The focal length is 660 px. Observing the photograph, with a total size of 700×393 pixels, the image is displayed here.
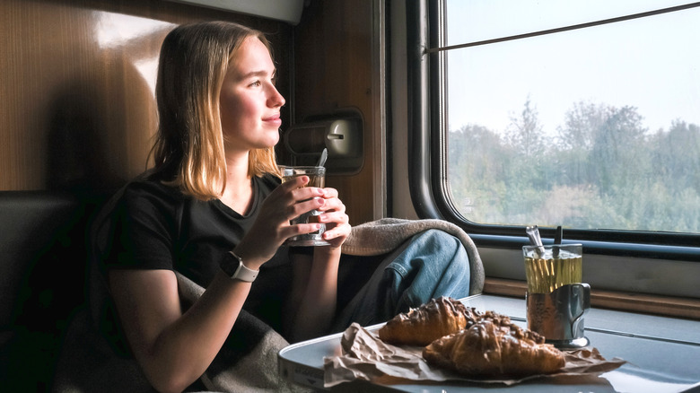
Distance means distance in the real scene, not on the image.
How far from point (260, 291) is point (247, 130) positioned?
0.44 metres

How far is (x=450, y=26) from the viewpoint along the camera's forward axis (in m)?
2.20

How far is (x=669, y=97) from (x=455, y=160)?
2.33ft

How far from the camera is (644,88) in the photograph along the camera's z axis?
1714mm

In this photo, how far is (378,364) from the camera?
3.34 feet

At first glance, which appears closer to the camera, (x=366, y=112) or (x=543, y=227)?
(x=543, y=227)

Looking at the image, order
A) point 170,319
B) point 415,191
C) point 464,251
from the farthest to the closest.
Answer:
point 415,191, point 464,251, point 170,319

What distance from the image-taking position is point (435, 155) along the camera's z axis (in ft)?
7.39

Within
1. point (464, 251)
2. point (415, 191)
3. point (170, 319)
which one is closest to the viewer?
point (170, 319)

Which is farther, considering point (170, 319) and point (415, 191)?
point (415, 191)

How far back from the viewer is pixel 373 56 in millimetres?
2328

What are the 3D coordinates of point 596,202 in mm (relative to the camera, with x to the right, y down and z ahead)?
(682, 16, 1841)

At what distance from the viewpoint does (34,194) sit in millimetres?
1744

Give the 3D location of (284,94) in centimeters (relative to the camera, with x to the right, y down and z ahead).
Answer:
(-26, -40, 258)

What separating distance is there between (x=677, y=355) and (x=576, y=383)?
0.91 feet

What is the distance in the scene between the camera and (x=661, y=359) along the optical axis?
3.60 feet

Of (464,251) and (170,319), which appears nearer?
(170,319)

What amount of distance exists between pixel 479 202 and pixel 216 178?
2.81 feet

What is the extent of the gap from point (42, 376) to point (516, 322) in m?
1.23

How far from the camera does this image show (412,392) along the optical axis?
0.93 meters

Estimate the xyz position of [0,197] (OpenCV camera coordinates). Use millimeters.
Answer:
(-865, 3, 1646)

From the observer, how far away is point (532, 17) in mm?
1958

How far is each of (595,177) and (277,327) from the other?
3.22 ft
